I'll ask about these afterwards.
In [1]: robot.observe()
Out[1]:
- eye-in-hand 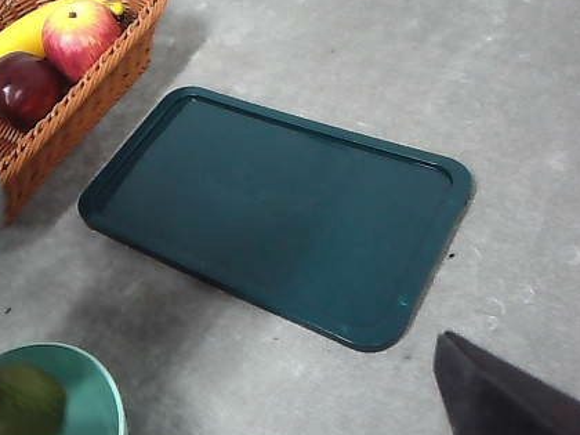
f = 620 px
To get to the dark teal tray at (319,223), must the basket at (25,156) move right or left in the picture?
right

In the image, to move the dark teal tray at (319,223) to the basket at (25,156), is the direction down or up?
up

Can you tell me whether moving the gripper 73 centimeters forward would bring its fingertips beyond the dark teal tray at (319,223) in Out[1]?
yes

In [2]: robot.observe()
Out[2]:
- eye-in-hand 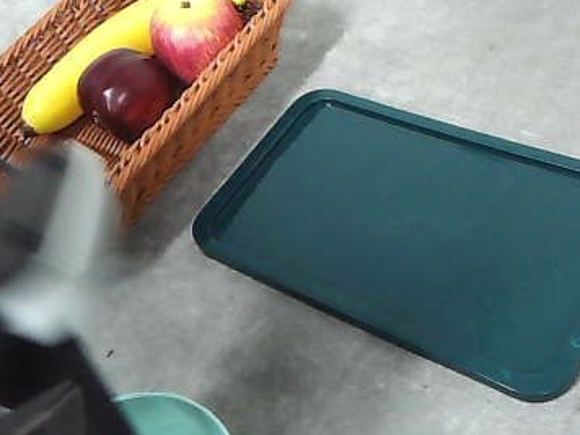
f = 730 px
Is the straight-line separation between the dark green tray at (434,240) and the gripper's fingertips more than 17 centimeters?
yes

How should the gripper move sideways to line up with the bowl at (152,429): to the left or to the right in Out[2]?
left

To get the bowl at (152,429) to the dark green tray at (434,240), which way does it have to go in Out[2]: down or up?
up

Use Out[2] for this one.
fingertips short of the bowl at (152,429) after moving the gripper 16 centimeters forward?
yes

